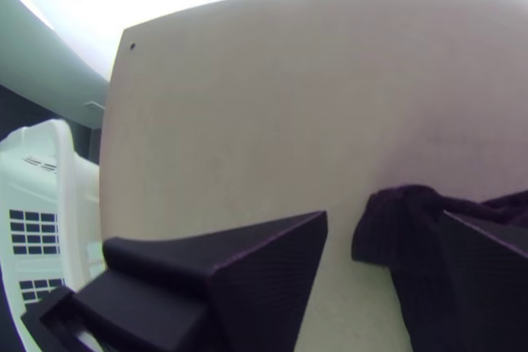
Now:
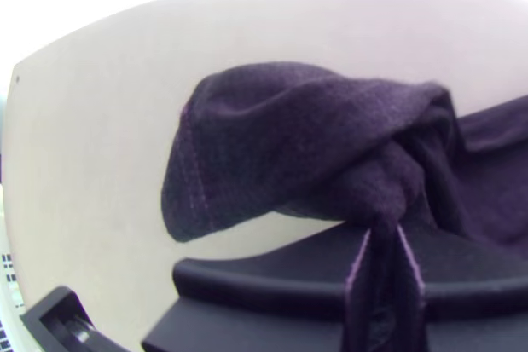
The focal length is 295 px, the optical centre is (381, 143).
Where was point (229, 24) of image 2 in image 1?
[437, 33]
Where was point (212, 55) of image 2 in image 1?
[425, 63]
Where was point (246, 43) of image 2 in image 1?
[458, 57]
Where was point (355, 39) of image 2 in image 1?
out of view
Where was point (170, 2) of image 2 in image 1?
out of view
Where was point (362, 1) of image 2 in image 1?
out of view
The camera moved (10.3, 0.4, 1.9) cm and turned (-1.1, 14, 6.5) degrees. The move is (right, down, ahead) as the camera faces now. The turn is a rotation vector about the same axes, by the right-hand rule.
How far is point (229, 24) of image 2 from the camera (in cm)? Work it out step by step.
In image 1: (437, 33)
Lens distortion: too large to triangulate
Estimated depth ≈ 20.2 cm
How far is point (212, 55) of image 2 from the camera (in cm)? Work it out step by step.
In image 1: (425, 63)
Lens distortion: too large to triangulate
Estimated depth ≈ 19.2 cm
